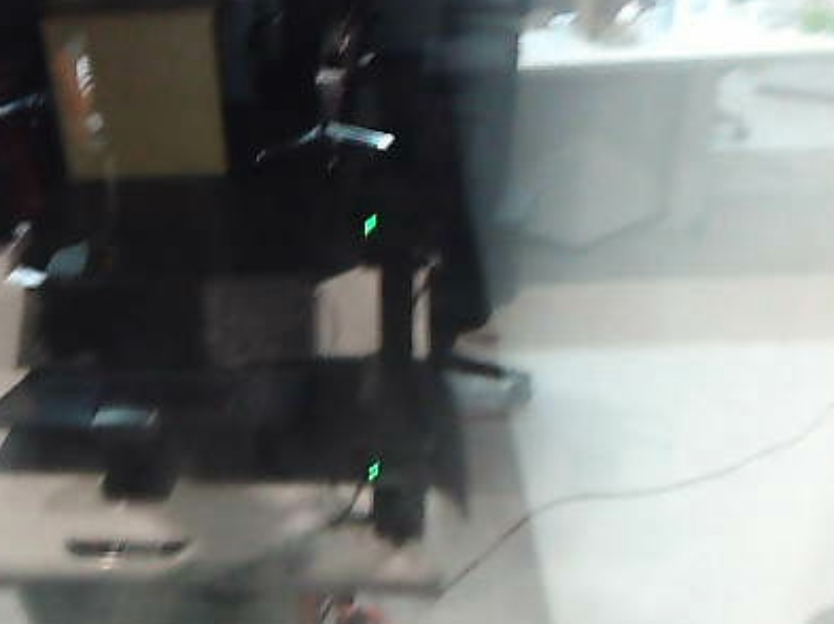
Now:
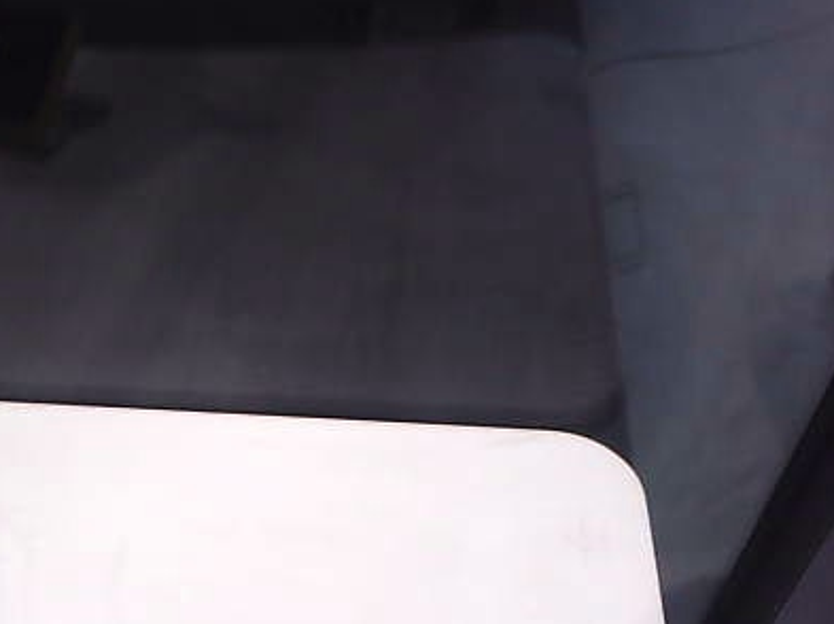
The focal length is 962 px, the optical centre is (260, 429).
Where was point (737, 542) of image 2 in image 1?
out of view
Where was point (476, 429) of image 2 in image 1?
out of view
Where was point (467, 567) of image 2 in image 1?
out of view
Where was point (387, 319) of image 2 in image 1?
out of view
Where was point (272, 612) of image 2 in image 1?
out of view
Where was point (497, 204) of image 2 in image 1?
out of view
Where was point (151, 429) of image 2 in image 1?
out of view
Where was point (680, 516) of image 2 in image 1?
out of view
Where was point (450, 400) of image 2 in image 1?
out of view
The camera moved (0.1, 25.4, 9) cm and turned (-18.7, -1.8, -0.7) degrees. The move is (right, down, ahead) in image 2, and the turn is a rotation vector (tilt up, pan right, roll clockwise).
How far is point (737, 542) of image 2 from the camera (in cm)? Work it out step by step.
Same point in image 1: out of view, so can't triangulate
Depth by eye: about 66.7 cm
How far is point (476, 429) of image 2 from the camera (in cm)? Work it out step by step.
Same point in image 1: out of view, so can't triangulate
Depth by eye: about 60.0 cm
